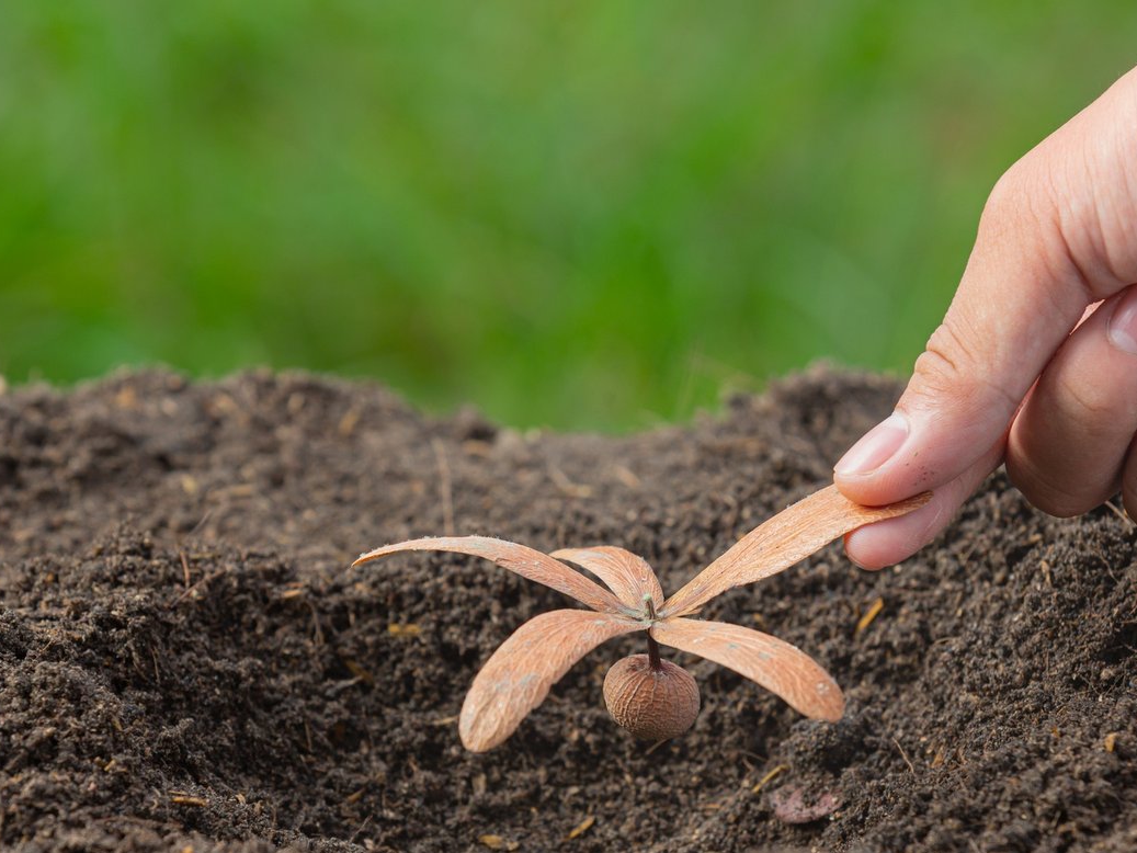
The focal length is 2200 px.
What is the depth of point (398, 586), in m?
0.466
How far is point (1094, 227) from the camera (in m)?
0.397
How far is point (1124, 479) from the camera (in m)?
0.431
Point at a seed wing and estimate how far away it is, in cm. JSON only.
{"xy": [512, 560], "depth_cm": 38.9}
